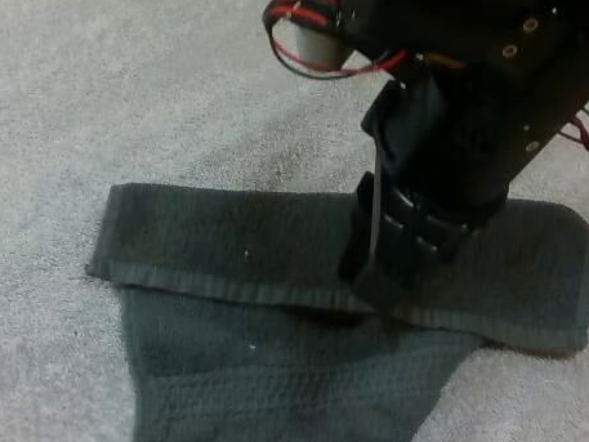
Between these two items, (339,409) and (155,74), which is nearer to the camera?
(339,409)

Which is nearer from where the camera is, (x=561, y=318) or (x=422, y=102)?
(x=422, y=102)

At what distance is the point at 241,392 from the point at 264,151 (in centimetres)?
17.4

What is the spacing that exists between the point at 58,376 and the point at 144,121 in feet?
0.610

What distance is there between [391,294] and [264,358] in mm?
79

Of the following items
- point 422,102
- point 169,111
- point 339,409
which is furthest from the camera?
point 169,111

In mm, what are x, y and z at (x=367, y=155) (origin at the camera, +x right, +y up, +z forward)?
(49, 44, 526)

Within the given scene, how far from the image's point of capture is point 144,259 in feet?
1.498

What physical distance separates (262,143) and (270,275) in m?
0.106

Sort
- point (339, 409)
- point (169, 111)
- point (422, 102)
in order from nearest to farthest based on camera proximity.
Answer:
1. point (422, 102)
2. point (339, 409)
3. point (169, 111)

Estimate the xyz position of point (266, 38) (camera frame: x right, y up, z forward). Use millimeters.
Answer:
(-21, 135, 588)

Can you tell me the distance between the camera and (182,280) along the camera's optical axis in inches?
17.73

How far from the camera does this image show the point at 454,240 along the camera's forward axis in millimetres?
355

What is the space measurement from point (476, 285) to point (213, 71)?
23.8cm

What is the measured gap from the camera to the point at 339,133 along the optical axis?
1.755ft

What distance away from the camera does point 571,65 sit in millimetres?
275

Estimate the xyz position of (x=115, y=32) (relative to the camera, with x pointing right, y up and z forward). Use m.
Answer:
(-0.126, 0.133, 0.574)

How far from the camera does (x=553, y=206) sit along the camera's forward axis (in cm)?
51.1

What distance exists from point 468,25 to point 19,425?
0.285 metres

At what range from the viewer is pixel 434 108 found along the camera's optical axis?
315mm

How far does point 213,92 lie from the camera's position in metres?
0.548

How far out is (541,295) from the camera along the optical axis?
1.537ft
